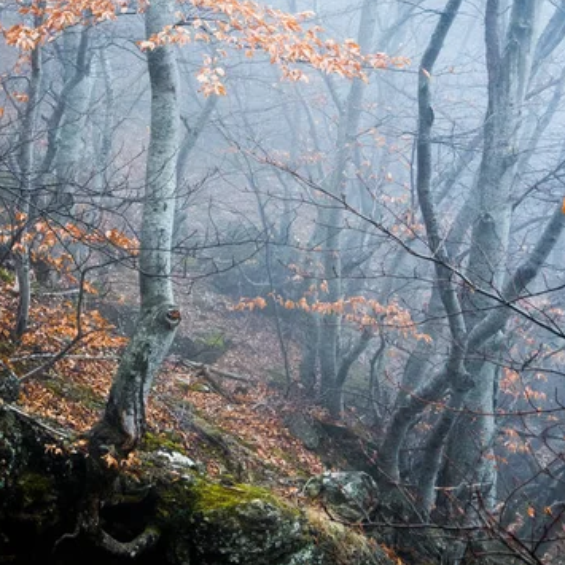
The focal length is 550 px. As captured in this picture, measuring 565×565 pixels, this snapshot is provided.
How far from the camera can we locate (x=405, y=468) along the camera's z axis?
29.9ft

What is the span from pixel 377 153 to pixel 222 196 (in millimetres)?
6840

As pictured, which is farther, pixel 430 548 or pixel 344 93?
pixel 344 93

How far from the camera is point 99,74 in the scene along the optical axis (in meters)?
14.9

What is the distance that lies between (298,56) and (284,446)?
5.44m

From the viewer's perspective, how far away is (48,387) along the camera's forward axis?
543cm

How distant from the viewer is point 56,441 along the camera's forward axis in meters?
4.17

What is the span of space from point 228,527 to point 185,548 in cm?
36

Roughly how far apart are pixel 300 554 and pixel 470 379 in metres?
3.90

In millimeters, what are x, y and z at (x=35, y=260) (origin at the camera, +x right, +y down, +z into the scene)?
(-3703, -338, 8059)

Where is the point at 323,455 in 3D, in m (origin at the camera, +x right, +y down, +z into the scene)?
(0.63, 2.71, 8.83)

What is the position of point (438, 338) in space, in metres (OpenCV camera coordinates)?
(2.97, 1.05, 10.80)

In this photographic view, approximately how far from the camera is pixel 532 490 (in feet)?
36.1

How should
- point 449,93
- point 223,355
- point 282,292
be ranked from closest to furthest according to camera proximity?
point 223,355 < point 282,292 < point 449,93

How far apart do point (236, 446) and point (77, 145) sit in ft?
22.8

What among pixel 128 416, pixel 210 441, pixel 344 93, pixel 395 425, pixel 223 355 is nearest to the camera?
pixel 128 416

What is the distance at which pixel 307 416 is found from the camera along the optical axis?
31.7 ft

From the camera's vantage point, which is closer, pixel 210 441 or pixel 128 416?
pixel 128 416

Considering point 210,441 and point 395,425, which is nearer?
point 210,441

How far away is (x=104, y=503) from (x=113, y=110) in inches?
565

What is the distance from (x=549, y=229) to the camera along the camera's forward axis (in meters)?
6.96

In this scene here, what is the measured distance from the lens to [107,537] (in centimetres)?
392

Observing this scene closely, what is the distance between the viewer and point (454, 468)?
7.68m
